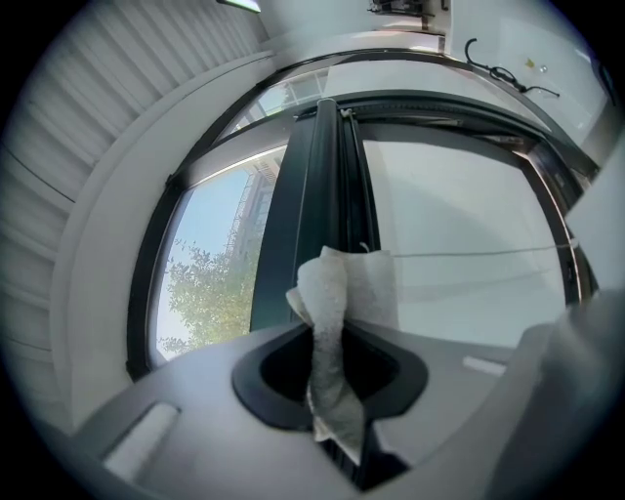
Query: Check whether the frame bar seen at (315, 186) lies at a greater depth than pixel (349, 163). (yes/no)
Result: no
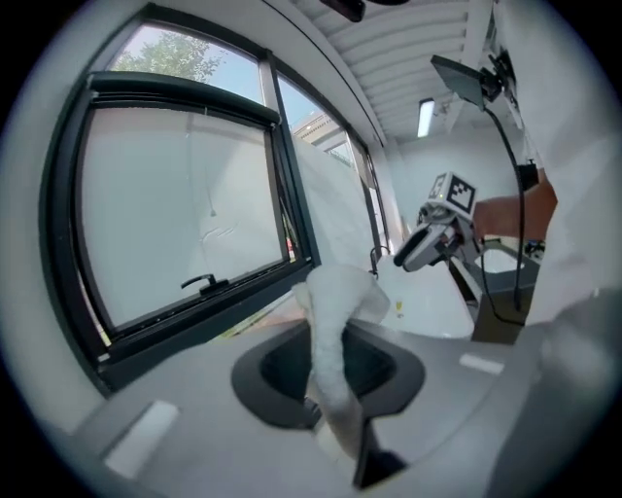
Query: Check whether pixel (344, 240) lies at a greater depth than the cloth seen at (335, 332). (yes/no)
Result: yes
